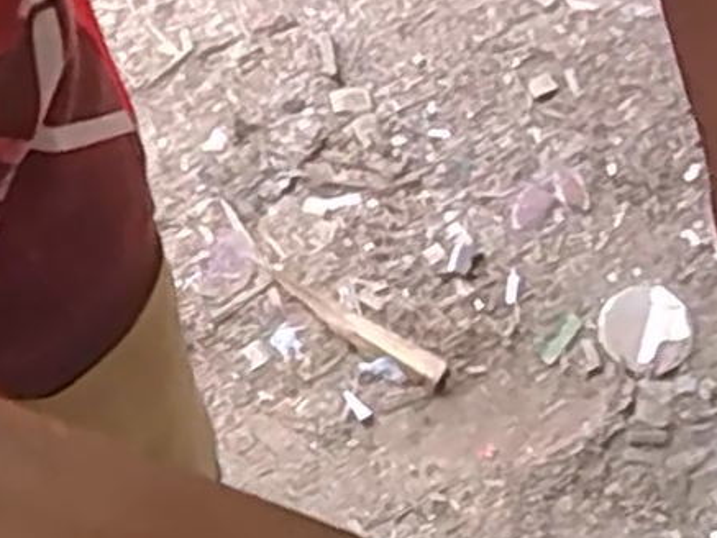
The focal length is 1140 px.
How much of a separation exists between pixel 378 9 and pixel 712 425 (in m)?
0.63

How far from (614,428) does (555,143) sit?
13.09 inches

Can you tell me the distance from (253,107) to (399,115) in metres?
0.17

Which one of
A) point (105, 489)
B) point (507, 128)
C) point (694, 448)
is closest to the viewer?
point (105, 489)

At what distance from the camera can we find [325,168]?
130.9 centimetres

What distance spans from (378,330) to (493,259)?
0.15 m

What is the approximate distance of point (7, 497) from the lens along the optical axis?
27.7 centimetres

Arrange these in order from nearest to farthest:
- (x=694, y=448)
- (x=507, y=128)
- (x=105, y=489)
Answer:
1. (x=105, y=489)
2. (x=694, y=448)
3. (x=507, y=128)

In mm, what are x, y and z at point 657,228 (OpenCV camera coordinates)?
(327, -43, 1267)

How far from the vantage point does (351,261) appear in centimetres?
126.8

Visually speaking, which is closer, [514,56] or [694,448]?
[694,448]

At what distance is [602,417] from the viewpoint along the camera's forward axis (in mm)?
1201

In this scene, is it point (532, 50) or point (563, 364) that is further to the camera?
point (532, 50)

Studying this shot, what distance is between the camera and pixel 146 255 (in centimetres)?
55.9

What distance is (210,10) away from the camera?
1.39 meters

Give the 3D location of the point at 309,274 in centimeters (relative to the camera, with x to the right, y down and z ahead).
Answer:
(-5.4, 0.7, 126.3)

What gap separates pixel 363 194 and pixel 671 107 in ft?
1.21

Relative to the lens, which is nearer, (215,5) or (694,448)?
(694,448)

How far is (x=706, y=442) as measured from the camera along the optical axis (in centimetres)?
118.5

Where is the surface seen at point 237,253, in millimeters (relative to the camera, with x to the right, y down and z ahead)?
(-136, -17, 1284)

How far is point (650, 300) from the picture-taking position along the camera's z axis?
123.5cm

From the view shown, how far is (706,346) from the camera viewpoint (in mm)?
1213

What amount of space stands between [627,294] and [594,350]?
7.2 centimetres
